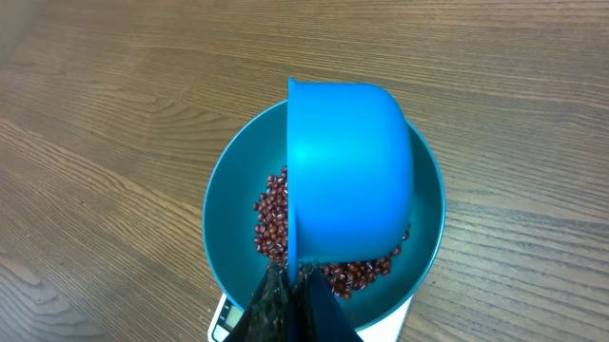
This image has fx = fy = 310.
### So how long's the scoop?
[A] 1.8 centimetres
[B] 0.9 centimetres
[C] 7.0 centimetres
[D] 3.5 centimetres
C

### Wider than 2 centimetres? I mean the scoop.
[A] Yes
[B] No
A

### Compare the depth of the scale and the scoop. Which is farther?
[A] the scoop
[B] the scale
B

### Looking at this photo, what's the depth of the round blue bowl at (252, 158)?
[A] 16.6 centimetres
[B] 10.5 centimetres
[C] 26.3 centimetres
C

